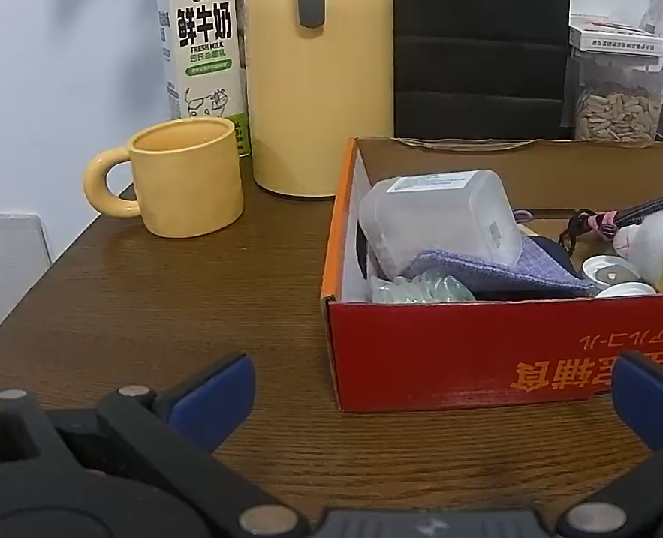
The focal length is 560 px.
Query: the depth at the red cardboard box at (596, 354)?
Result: 246 mm
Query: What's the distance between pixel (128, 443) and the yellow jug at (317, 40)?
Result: 411 mm
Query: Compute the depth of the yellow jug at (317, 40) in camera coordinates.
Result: 434 mm
